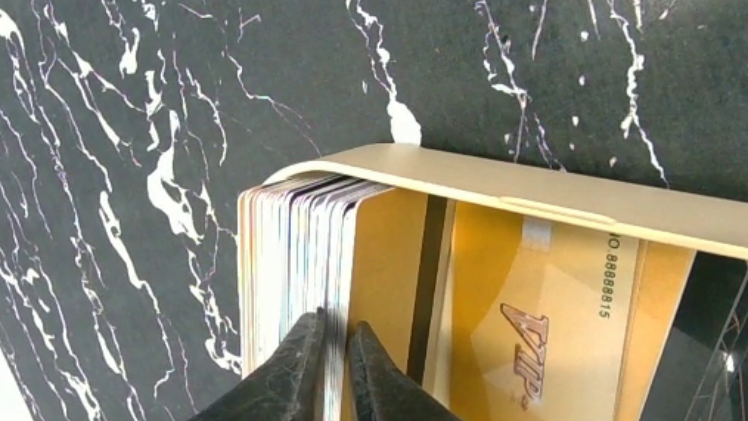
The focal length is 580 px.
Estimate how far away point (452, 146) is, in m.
0.18
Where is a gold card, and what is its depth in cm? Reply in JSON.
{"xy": [540, 285], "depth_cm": 16.2}
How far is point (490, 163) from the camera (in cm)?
16.4
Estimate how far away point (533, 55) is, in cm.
15.7
